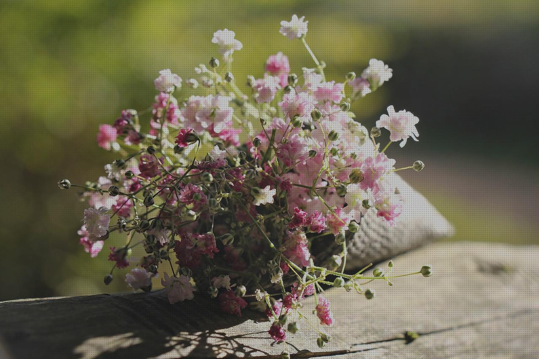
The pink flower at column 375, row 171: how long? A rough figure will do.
Approximately 0.01 m
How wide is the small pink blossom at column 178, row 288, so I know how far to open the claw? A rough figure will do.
Approximately 0.01 m
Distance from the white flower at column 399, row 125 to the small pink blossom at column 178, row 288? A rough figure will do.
Approximately 0.07 m
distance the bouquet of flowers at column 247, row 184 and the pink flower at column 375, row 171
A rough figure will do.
Approximately 0.04 m
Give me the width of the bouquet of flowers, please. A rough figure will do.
Approximately 0.10 m
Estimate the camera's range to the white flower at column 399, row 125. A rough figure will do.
Approximately 0.20 m
